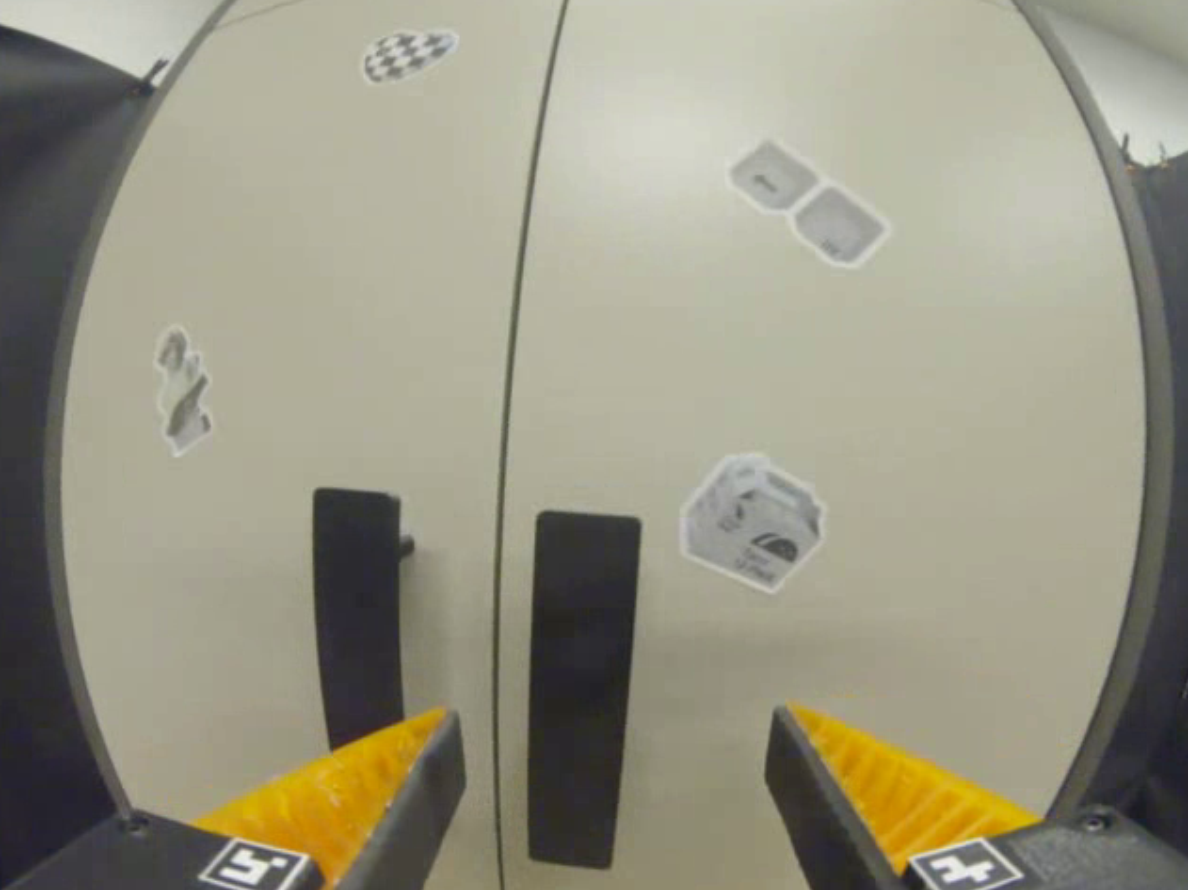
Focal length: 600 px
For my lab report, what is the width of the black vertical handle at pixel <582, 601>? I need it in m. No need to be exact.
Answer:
Best guess: 0.03 meters.
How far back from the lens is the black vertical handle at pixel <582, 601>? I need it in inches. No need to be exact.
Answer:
It's roughly 7 inches from the lens.
